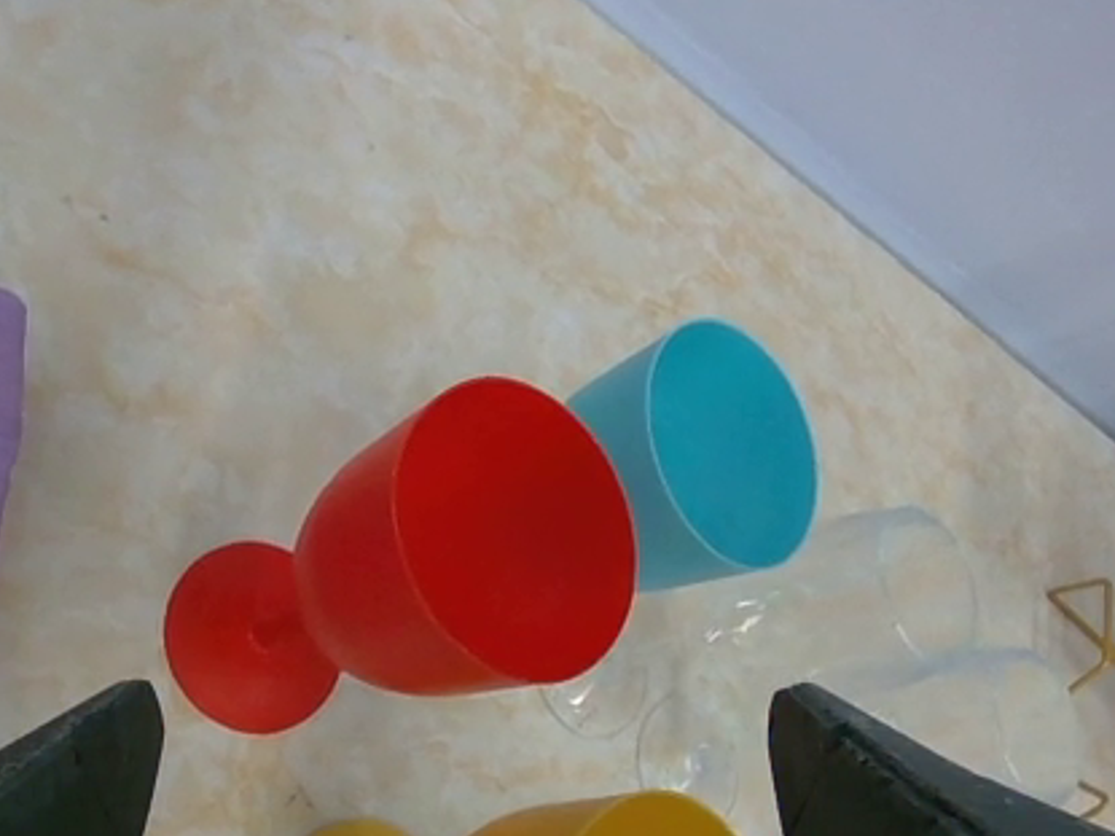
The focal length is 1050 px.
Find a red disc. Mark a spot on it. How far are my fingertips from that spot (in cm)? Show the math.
Where the fingertips would meet: pixel (466, 710), depth ≈ 14.9 cm
Red disc: pixel (245, 659), depth ≈ 39.8 cm
Ahead = object depth - fingertip depth = 39.8 - 14.9 = 24.9 cm
Right of the fingertips ≈ -8.2 cm
Down from the fingertips ≈ 1.3 cm
Straight-line distance = √(ahead² + right² + down²) = √(24.9² + (-8.2)² + 1.3²) = 26.2 cm
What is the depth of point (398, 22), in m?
0.527
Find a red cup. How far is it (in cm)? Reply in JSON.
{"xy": [466, 557], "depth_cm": 33.4}
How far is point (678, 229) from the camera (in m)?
0.618
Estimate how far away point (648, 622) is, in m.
0.530
